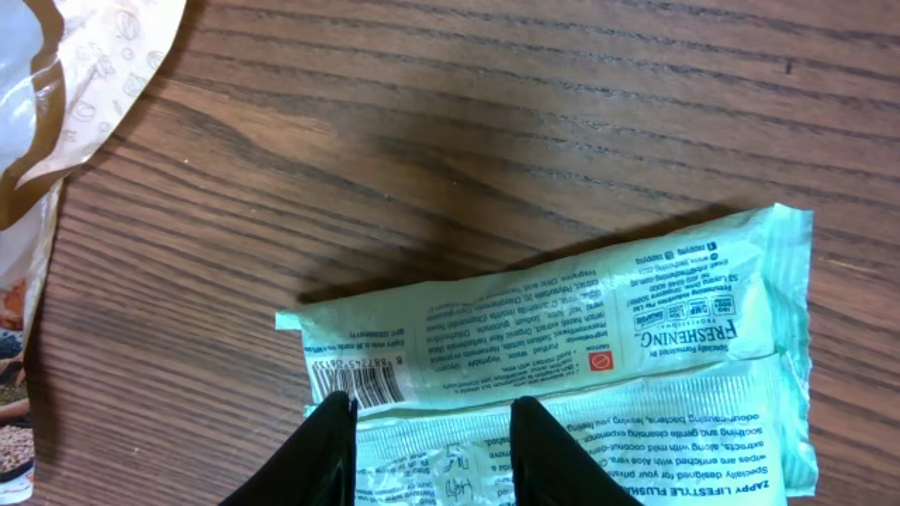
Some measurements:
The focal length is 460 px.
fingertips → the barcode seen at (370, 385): 3.0 centimetres.
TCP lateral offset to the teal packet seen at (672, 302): Right 5.3 centimetres.
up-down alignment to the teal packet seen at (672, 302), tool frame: Up 1.6 centimetres.
